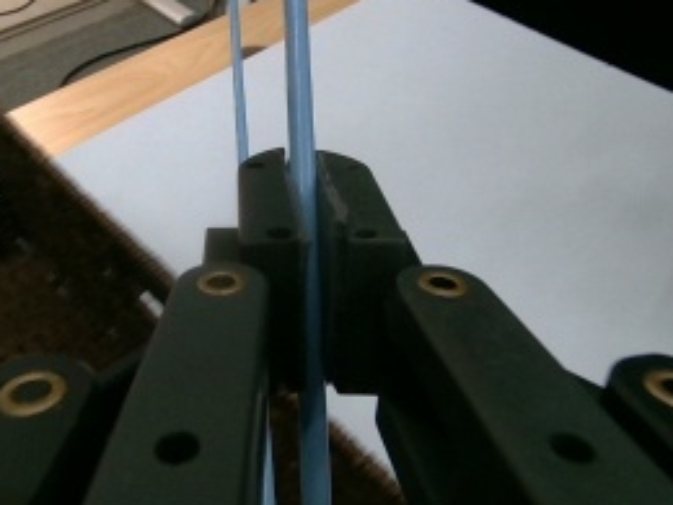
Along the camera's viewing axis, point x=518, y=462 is 2.1 inches out.
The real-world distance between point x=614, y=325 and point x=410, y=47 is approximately 13.1 inches.
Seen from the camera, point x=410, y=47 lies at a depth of 22.8 inches.
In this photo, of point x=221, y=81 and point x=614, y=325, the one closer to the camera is point x=614, y=325.
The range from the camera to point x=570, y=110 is 21.7 inches.
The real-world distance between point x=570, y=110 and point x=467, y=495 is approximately 21.7 inches.
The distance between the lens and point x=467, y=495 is 2.5 inches.
